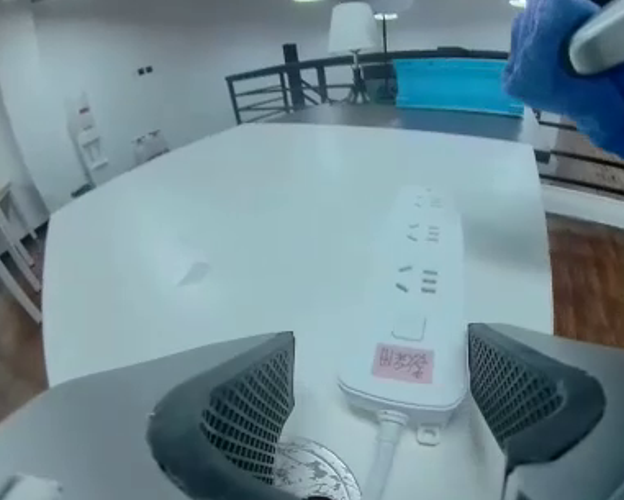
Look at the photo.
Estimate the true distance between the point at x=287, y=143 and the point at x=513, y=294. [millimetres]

479

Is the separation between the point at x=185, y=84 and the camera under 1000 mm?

nope

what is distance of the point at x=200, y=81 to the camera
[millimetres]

3043

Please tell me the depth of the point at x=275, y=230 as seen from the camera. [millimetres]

249

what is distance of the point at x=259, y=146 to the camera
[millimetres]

502

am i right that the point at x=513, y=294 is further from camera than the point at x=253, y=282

nope

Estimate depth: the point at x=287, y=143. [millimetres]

491

